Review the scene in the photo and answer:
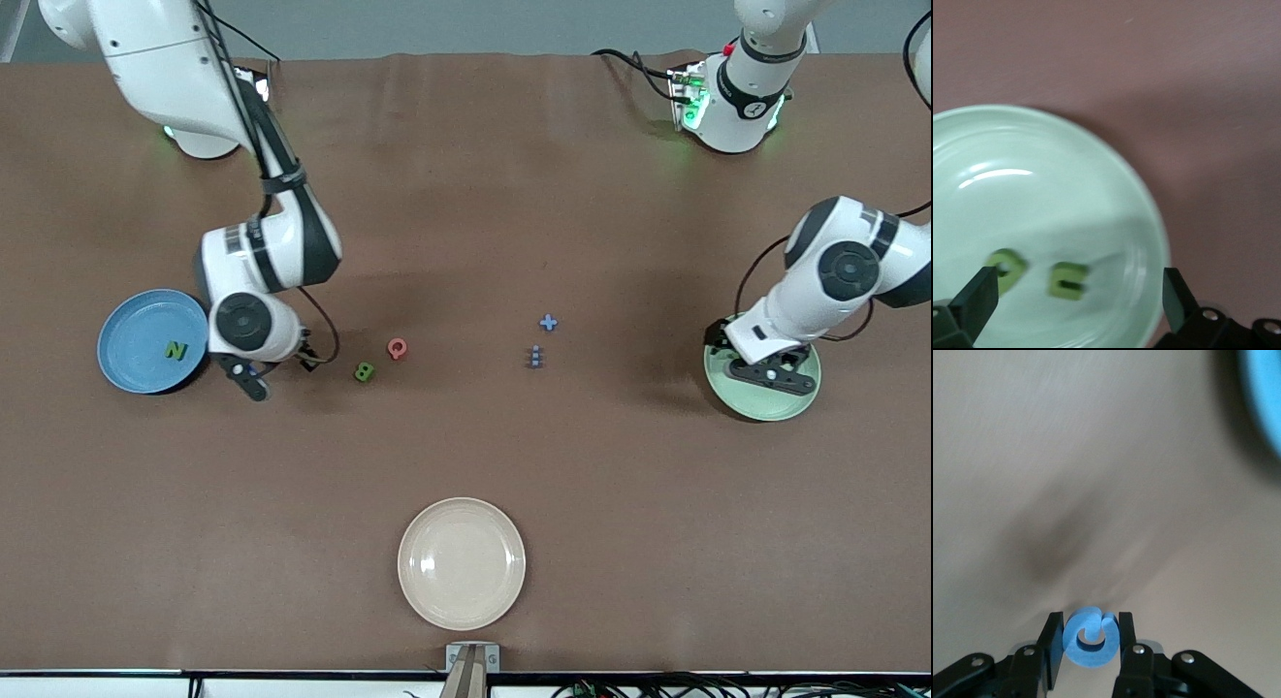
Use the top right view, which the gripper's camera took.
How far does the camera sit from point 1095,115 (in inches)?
6.91

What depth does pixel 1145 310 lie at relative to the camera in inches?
6.96

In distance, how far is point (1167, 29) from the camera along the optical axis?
16.6 cm

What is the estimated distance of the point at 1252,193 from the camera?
0.184 meters

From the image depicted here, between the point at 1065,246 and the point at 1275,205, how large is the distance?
0.461 feet

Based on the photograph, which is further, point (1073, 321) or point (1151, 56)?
point (1073, 321)

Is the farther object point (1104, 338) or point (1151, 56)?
point (1104, 338)

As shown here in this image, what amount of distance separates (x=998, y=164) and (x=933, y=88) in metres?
0.063

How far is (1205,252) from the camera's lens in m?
0.191

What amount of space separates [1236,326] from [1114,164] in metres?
0.093

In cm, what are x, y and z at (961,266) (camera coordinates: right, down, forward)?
(-10.2, 6.5, 19.1)

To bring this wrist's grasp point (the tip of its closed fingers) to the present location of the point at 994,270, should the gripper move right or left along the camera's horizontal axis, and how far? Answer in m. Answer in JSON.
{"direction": "left", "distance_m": 0.043}

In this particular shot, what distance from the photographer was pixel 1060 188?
180 millimetres

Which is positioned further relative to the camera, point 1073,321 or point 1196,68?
point 1073,321

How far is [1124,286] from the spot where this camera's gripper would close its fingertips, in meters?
0.039

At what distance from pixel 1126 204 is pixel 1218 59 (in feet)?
0.337

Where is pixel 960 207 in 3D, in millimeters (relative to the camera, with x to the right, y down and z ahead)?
(-98, 23, 184)

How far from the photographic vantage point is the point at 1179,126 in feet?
0.578

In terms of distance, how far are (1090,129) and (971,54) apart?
0.086 metres

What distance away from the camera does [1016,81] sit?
6.79 inches

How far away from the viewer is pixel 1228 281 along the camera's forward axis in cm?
19.5

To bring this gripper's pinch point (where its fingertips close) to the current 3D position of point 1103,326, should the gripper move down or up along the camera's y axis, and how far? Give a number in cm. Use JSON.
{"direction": "down", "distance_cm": 4.2}

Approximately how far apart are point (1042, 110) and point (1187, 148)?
0.310 feet

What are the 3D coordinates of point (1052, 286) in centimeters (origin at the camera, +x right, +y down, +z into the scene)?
(-3.7, 7.5, 18.6)

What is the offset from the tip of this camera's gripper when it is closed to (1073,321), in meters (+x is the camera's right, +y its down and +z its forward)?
(-0.008, 0.041, 0.034)
